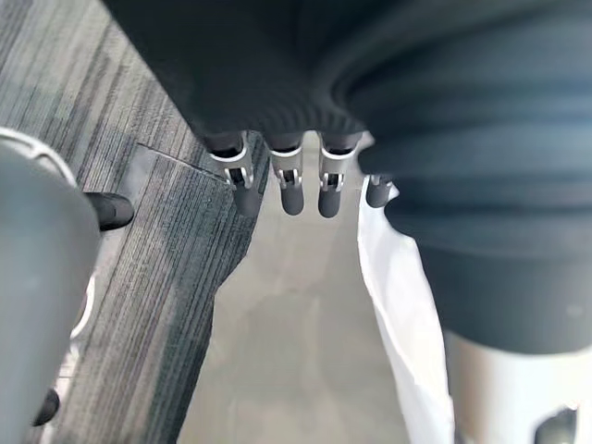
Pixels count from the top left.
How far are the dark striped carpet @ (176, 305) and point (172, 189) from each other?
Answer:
240 millimeters
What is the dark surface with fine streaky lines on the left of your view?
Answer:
It looks like a striped carpet or similar floor covering.
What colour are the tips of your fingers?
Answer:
The fingertips are dark grey to black.
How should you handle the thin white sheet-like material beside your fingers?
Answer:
Gently, without snagging or tearing it.
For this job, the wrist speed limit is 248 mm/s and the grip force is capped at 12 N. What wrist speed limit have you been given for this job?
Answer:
248 mm/s
